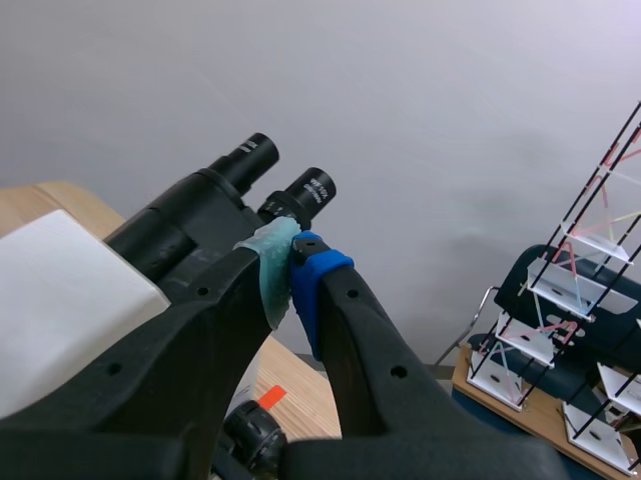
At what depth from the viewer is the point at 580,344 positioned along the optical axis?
1.12 metres

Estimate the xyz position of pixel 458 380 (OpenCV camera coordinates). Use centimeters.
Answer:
(36.3, 39.7, 108.1)

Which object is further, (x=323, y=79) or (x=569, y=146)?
(x=569, y=146)

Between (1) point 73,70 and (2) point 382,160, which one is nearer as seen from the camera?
(1) point 73,70

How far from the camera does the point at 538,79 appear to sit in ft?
3.41

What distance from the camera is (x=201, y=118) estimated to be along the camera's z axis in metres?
0.99

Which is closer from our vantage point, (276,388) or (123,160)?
(276,388)

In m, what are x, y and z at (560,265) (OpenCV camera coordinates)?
(0.626, 0.075, 1.042)

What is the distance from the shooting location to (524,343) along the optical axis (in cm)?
102.8

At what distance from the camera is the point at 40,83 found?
896 mm

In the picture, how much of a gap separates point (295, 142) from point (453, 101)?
0.44 metres

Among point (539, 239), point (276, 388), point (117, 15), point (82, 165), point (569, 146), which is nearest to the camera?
point (276, 388)

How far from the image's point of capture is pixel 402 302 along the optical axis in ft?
4.67

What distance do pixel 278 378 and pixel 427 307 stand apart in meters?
0.98

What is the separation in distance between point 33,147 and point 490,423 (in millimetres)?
1367

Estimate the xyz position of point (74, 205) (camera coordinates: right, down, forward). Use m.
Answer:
(-0.499, -0.064, 0.766)

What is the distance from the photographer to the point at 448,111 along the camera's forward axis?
3.481 feet

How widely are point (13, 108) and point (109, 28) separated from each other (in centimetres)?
31.3

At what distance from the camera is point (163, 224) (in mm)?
210

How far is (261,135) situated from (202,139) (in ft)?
2.59

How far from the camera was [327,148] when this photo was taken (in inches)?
42.44

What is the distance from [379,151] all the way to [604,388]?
2.968 ft

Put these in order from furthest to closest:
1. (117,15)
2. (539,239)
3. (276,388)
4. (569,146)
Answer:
(539,239)
(569,146)
(117,15)
(276,388)
